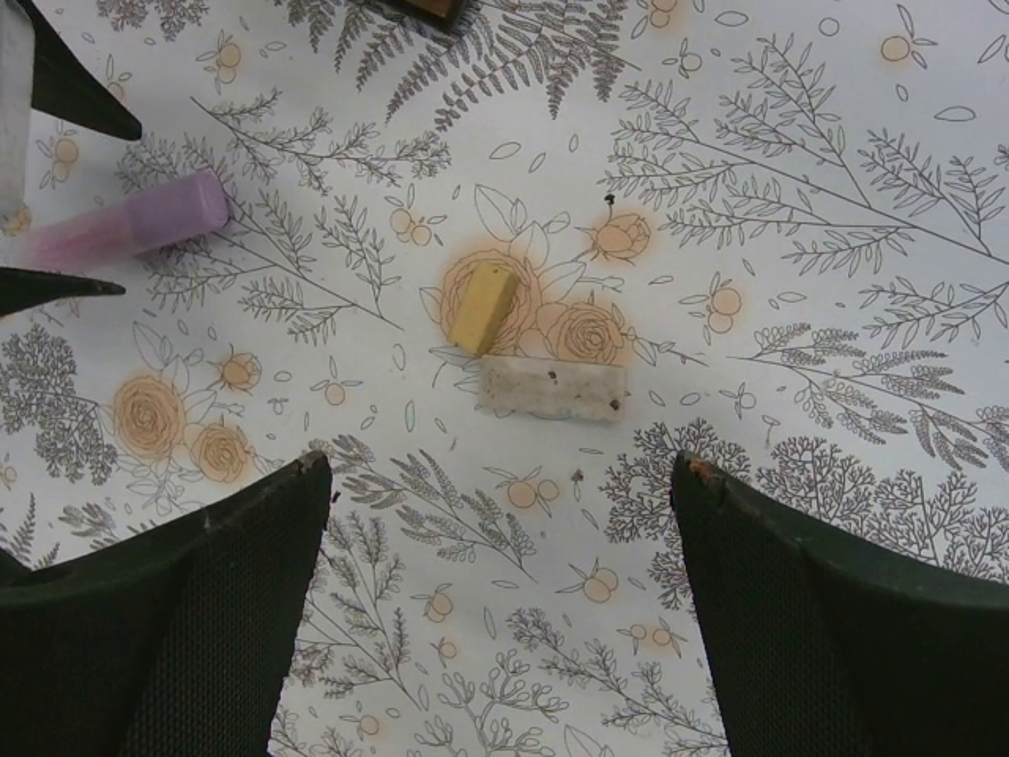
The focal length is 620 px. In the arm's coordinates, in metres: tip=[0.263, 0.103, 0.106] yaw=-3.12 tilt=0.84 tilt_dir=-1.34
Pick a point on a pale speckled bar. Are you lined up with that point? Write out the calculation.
Pale speckled bar: pixel (541, 387)
Going straight down, the gripper lands at: (558, 420)
Error right in the image ≈ -0.005 m
Error up in the image ≈ 0.014 m
Image right, in the arm's axes = (cos(yaw), sin(yaw)) = (cos(-3.12), sin(-3.12)) = (-1.000, -0.022)
Image up, in the arm's axes = (-sin(yaw), cos(yaw)) = (0.022, -1.000)
Move = error right × image right + error up × image up = -0.005 × (-1.000, -0.022) + 0.014 × (0.022, -1.000) = (0.005, -0.014) m
Target = tip + move = (0.263, 0.103) + (0.005, -0.014) = (0.268, 0.089) m
Distance to move = √(0.005² + (-0.014)²) = 0.015 m
Lined up (within 0.02 m)? 0.015 < 0.02, so yes
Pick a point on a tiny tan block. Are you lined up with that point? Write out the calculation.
Tiny tan block: pixel (492, 287)
Going straight down, the gripper lands at: (558, 420)
Error right in the image ≈ -0.020 m
Error up in the image ≈ 0.049 m
Image right, in the arm's axes = (cos(yaw), sin(yaw)) = (cos(-3.12), sin(-3.12)) = (-1.000, -0.022)
Image up, in the arm's axes = (-sin(yaw), cos(yaw)) = (0.022, -1.000)
Move = error right × image right + error up × image up = -0.020 × (-1.000, -0.022) + 0.049 × (0.022, -1.000) = (0.021, -0.049) m
Target = tip + move = (0.263, 0.103) + (0.021, -0.049) = (0.284, 0.054) m
Distance to move = √(0.021² + (-0.049)²) = 0.053 m
Lined up (within 0.02 m)? 0.053 ≥ 0.02, so no
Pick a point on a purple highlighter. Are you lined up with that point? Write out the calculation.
Purple highlighter: pixel (183, 208)
Going straight down, the gripper lands at: (558, 420)
Error right in the image ≈ -0.151 m
Error up in the image ≈ 0.085 m
Image right, in the arm's axes = (cos(yaw), sin(yaw)) = (cos(-3.12), sin(-3.12)) = (-1.000, -0.022)
Image up, in the arm's axes = (-sin(yaw), cos(yaw)) = (0.022, -1.000)
Move = error right × image right + error up × image up = -0.151 × (-1.000, -0.022) + 0.085 × (0.022, -1.000) = (0.153, -0.082) m
Target = tip + move = (0.263, 0.103) + (0.153, -0.082) = (0.416, 0.021) m
Distance to move = √(0.153² + (-0.082)²) = 0.174 m
Lined up (within 0.02 m)? 0.174 ≥ 0.02, so no
